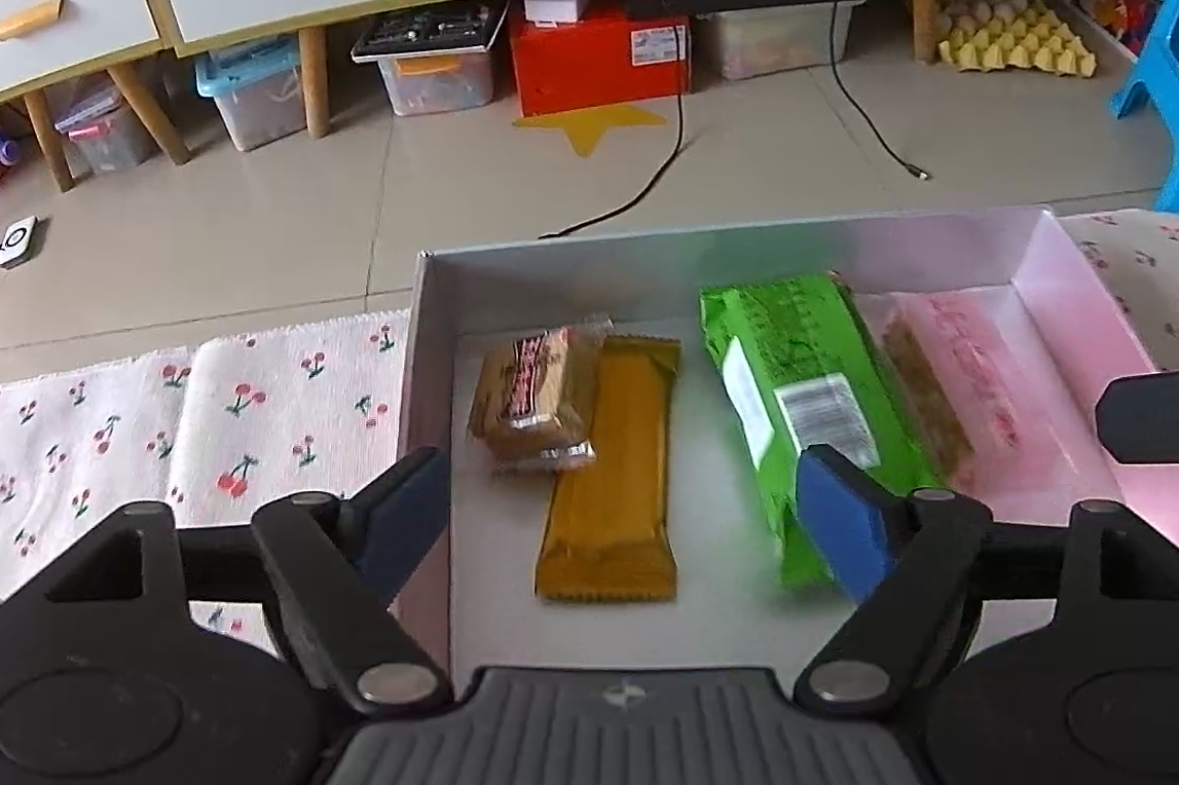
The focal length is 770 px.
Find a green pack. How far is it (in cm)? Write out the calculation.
Pixel: (798, 404)
Edge pixels: (745, 442), (896, 394)
Apparent size = √((896 - 745)² + (442 - 394)²) = 158 px
Actual size ≈ 4.8 cm
Distance from the camera = focal length · actual size / apparent size = 770 · 4.8 / 158 = 23.4 cm
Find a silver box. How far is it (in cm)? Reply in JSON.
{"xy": [732, 243], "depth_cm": 27.2}
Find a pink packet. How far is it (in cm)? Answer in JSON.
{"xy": [964, 380], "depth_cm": 24.1}
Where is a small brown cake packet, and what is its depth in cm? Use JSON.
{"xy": [538, 399], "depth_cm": 23.6}
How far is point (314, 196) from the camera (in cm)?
89.3
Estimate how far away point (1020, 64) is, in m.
1.033
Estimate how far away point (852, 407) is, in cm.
21.2
